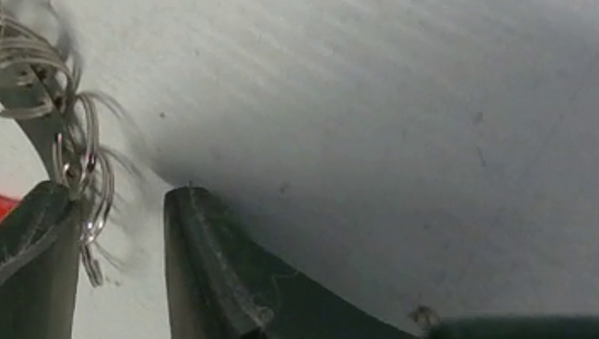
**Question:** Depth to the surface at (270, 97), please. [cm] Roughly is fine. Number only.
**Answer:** 12

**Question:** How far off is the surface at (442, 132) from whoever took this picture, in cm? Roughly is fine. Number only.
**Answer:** 11

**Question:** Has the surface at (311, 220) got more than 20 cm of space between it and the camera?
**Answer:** nope

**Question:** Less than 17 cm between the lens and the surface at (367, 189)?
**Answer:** yep

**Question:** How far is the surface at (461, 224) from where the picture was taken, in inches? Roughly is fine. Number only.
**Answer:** 4

